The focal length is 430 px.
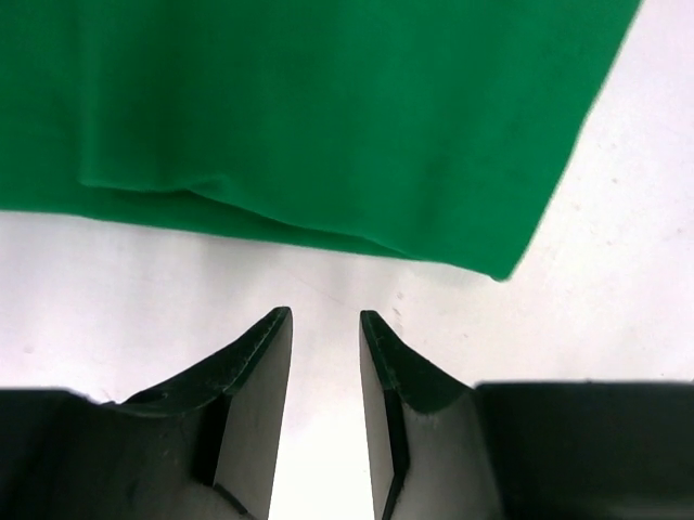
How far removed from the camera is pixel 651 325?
0.298m

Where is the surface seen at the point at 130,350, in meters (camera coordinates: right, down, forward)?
(-0.097, 0.038, 0.193)

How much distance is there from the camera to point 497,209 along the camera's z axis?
0.641 ft

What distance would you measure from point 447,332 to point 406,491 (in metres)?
0.190

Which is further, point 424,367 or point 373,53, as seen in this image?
point 373,53

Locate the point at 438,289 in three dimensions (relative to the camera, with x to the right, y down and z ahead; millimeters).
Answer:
(52, 12, 228)

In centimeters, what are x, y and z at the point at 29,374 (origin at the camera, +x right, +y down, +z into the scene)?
(-13.7, 4.7, 18.4)

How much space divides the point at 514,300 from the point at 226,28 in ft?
0.671

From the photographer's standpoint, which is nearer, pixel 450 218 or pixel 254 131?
pixel 254 131

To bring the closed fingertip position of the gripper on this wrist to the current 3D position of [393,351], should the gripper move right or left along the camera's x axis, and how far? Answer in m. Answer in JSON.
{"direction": "right", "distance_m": 0.017}

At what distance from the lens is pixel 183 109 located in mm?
133

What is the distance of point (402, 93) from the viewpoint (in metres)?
0.158

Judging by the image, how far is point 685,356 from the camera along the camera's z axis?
0.328 meters

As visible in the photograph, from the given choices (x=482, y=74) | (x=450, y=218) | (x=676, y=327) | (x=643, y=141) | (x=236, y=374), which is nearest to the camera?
(x=236, y=374)

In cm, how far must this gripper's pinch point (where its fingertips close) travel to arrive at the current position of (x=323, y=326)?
7.0

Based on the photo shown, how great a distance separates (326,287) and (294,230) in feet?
0.139

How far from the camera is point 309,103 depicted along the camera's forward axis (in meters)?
0.146

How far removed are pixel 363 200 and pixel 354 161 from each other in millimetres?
17

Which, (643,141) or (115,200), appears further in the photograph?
(643,141)

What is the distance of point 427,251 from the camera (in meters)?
0.196

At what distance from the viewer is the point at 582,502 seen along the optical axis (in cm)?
2.9

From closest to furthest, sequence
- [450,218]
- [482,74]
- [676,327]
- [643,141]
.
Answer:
1. [482,74]
2. [450,218]
3. [643,141]
4. [676,327]

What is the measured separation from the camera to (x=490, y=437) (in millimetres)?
31

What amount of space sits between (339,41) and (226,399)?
0.121 metres

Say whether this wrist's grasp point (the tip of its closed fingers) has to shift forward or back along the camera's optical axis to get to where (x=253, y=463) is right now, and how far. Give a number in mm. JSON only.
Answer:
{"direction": "back", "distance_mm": 65}

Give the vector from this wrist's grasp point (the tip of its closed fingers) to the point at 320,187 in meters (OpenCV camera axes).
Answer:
(-0.003, -0.047, 0.013)

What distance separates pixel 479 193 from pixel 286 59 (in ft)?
0.332
